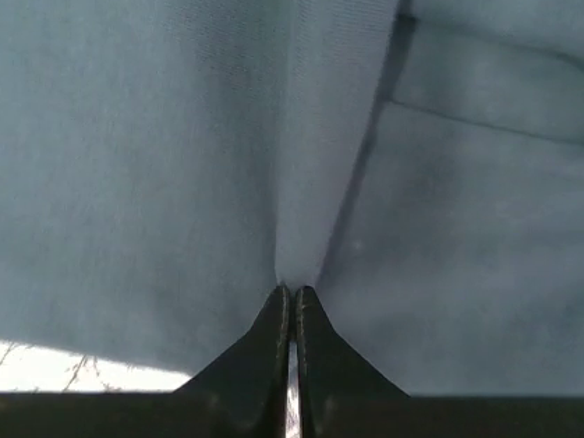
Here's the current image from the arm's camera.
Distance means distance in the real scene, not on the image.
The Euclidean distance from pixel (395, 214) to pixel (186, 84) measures 0.065 metres.
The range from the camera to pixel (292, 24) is 0.126 metres.
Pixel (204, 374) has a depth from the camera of 0.087 metres.
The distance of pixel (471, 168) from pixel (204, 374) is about 0.093 metres.
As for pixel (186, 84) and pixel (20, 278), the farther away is pixel (20, 278).
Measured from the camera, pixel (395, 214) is 0.149 metres away.
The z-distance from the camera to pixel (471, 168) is 0.145 metres.
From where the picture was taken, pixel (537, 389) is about 0.159 metres away.
